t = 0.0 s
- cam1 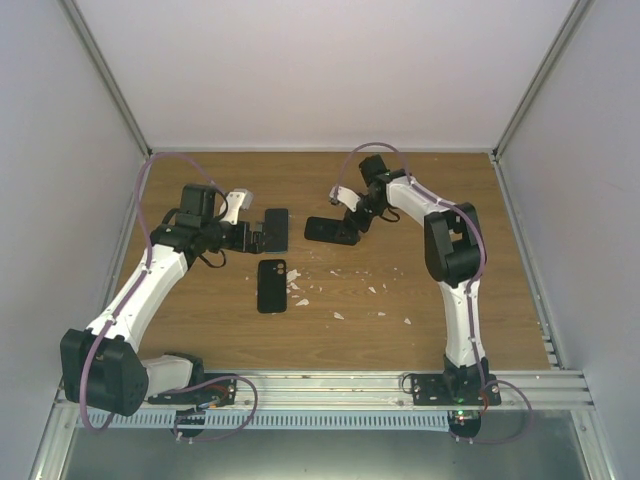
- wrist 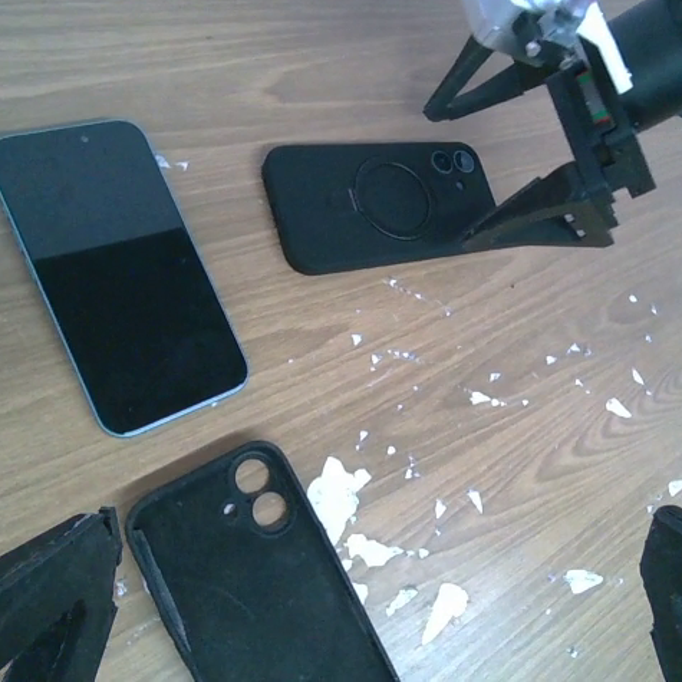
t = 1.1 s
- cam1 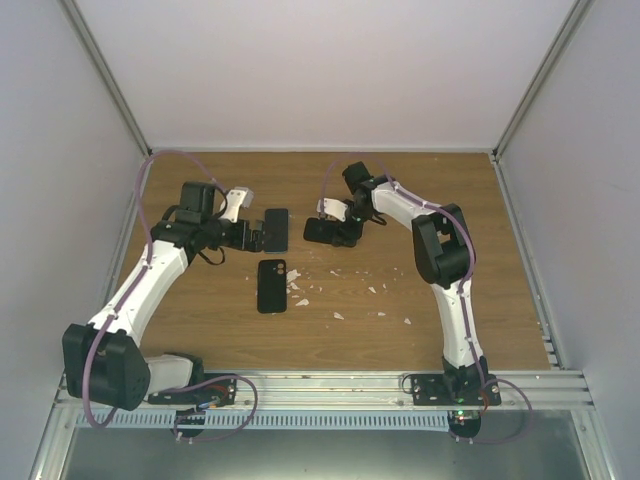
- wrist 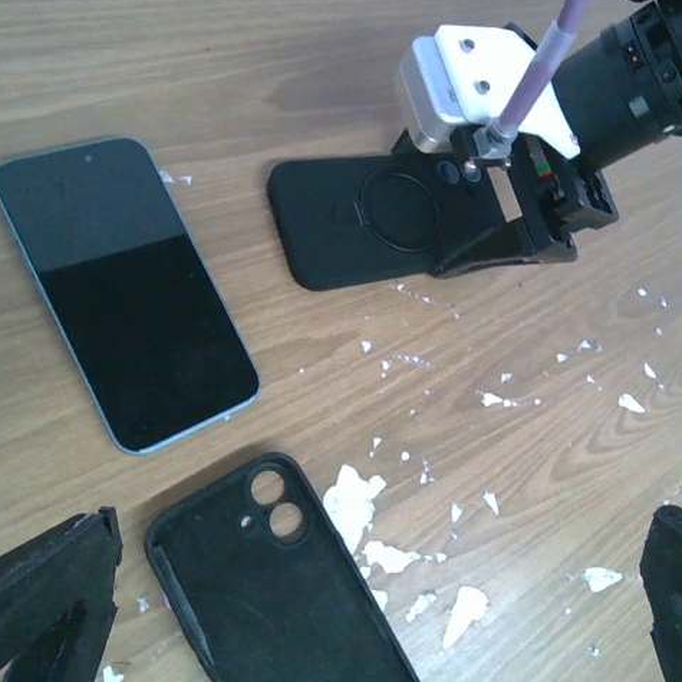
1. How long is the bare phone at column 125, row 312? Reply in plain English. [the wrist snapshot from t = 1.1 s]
My estimate is 0.147 meters.
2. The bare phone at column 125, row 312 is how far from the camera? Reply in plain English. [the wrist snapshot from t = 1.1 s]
Depth: 0.257 meters.
